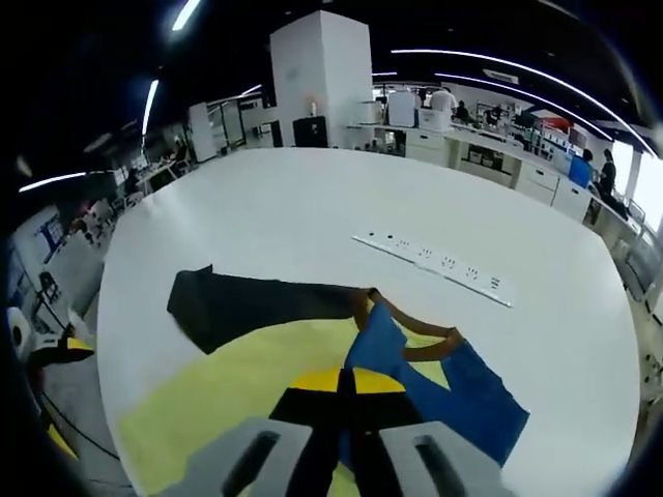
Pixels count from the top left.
Let me know the depth of the spot at (172, 177). Measure in m. 3.52
So how far away from us is the spot at (470, 231) in this picture? Measure in m. 0.40
What depth would a depth sensor at the camera report for the spot at (388, 424)? Measure in m. 0.06
Which is closer: the spot at (464, 136), the spot at (263, 86)? spot at (464, 136)
Report the point-to-point distance between the spot at (464, 136) and the spot at (172, 177). Measure in m. 5.43
Say which is nearer to the lens: the spot at (297, 124) or the spot at (243, 398). spot at (243, 398)
